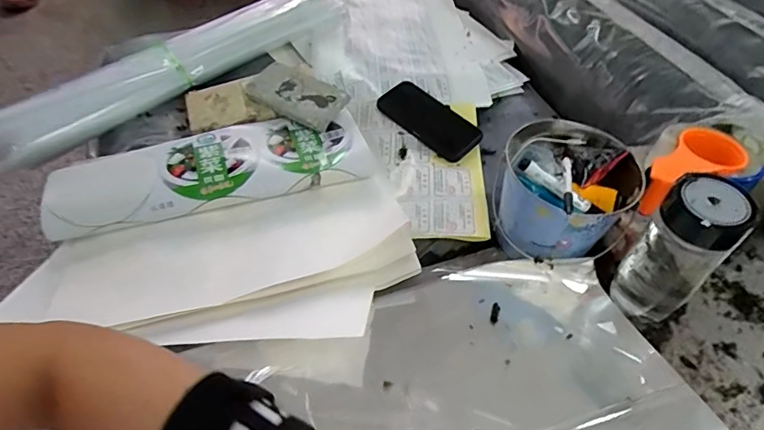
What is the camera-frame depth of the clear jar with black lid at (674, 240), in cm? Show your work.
Opposite edges: (737, 184), (619, 308)
Actual size across the line of sight ≈ 18.3 cm
Size in pixels = √((737 − 619)² + (308 − 184)²) = 171 px
Focal length ≈ 480 px
Depth = focal length × actual size ÷ size in pixels = 480 × 18.3 ÷ 171 = 51.4 cm
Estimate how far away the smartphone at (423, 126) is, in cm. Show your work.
Opposite edges: (387, 91), (470, 151)
Actual size across the line of sight ≈ 16.1 cm
Size in pixels = √((470 − 387)² + (151 − 91)²) = 102 px
Depth = focal length × actual size ÷ size in pixels = 480 × 16.1 ÷ 102 = 75.8 cm
